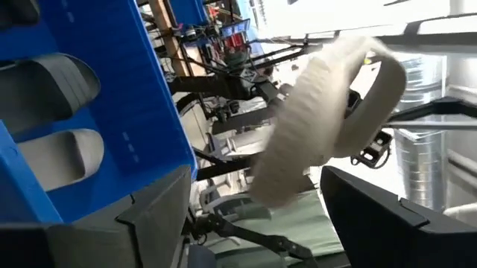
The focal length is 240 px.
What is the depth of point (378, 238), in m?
0.069
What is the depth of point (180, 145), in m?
0.594
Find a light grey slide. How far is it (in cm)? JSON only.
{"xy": [63, 155], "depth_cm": 42.6}
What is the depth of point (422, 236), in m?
0.055
